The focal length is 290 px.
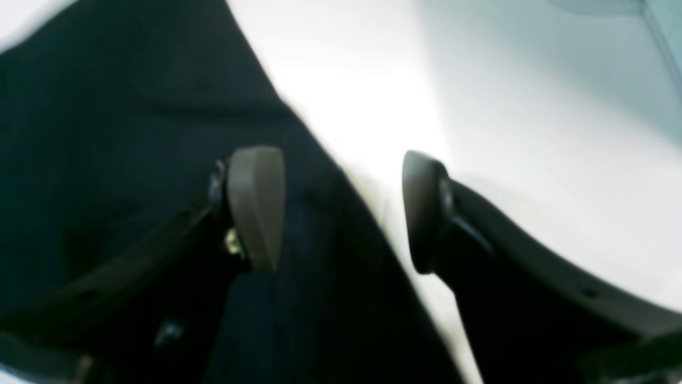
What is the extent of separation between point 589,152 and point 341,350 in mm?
150

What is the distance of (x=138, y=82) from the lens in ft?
0.560

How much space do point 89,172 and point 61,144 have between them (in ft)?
0.092

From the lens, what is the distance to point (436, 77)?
15.6 centimetres

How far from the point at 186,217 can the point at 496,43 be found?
0.174 meters

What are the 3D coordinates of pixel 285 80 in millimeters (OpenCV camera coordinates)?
(-31, -62, 163)

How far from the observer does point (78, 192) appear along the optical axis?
6.19 inches

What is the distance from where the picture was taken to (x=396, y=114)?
15.3 centimetres

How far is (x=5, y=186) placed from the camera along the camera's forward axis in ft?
0.532

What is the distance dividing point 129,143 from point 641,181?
0.260 m

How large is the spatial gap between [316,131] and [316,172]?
0.023m

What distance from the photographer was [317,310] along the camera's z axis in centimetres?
13.4

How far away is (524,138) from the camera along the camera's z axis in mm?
144

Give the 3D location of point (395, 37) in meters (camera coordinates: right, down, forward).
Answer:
(0.030, -0.088, 0.165)

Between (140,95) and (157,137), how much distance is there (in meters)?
0.031

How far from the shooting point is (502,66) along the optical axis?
15.5cm

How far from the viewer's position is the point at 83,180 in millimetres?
158

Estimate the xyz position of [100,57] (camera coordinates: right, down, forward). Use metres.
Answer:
(-0.148, -0.083, 0.177)
